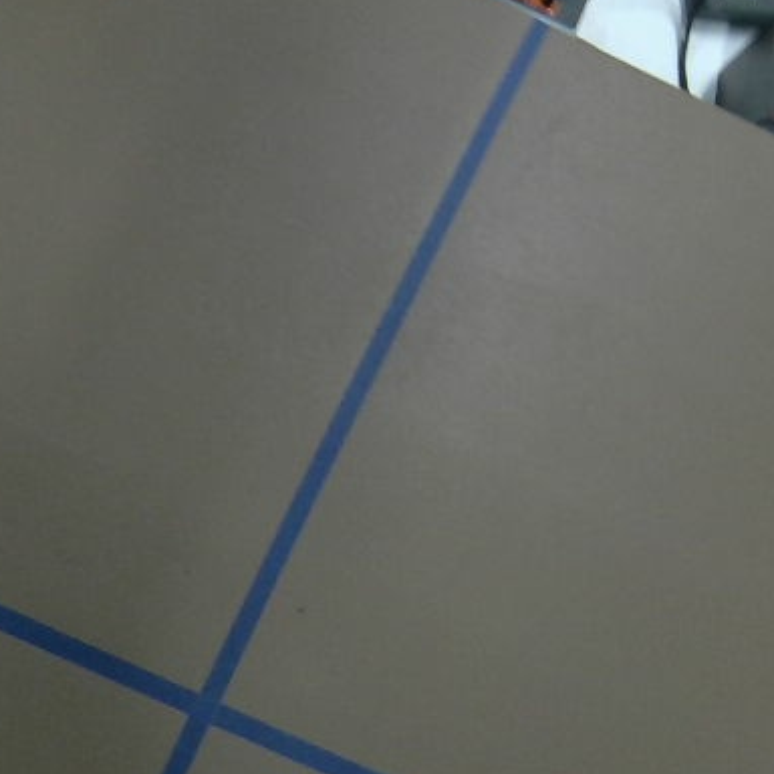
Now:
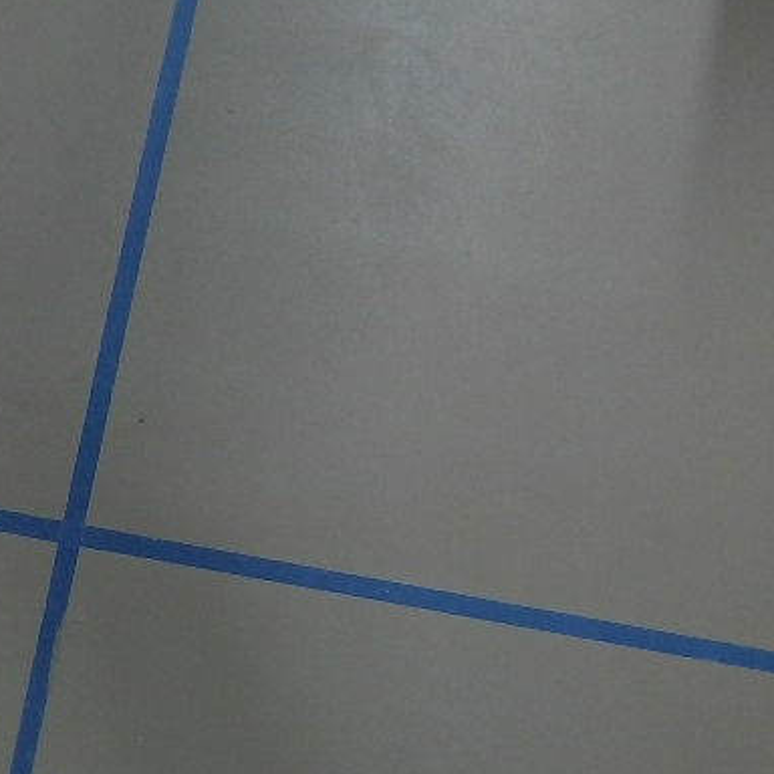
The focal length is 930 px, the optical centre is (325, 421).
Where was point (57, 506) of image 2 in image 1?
[195, 677]
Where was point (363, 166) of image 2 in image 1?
[556, 421]
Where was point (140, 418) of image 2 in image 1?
[299, 607]
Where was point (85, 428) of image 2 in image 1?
[245, 605]
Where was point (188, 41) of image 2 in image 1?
[424, 271]
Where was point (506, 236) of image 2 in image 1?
[673, 519]
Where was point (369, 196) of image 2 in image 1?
[557, 450]
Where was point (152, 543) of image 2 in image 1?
[281, 737]
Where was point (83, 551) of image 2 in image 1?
[212, 730]
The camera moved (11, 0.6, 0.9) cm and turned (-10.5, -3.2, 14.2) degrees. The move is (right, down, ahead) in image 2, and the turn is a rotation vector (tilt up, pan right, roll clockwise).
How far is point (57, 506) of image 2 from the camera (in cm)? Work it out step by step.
In image 1: (195, 677)
Lens distortion: small
Corrected for the turn = (195, 677) rotated by (10.5, 3.2, -14.2) degrees = (294, 518)
Parallax in x = 294 - 57 = 237 px
Pixels from centre = 294 - 325 = -31 px
Depth = (focal length * move right - pixels from centre * move ahead) / parallax = (930 * 11 - (-31) * 0.9) / 237 = (10230 - (-27.9)) / 237 = 10257.9 / 237 = 43.3 cm
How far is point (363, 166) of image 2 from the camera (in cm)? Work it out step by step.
In image 1: (556, 421)
Lens distortion: small
Corrected for the turn = (556, 421) rotated by (10.5, 3.2, -14.2) degrees = (589, 183)
Parallax in x = 589 - 363 = 226 px
Pixels from centre = 589 - 325 = 264 px
Depth = (focal length * move right - pixels from centre * move ahead) / parallax = (930 * 11 - 264 * 0.9) / 226 = (10230 - 237.6) / 226 = 9992.4 / 226 = 44.2 cm
